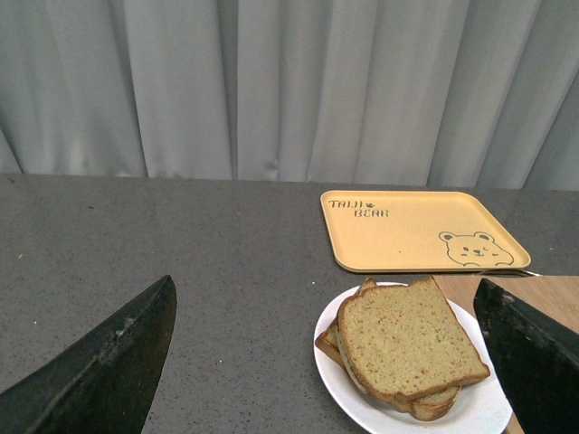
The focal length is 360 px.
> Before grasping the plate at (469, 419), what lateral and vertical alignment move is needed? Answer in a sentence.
Go 15.6 centimetres to the right and 25.1 centimetres down.
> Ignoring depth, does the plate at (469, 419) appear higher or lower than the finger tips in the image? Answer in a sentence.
The plate at (469, 419) is lower in the image.
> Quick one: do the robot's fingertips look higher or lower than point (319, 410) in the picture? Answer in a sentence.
In the picture, the robot's fingertips appear higher than point (319, 410).
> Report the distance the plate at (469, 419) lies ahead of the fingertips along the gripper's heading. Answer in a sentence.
That'd be 11.5 centimetres.
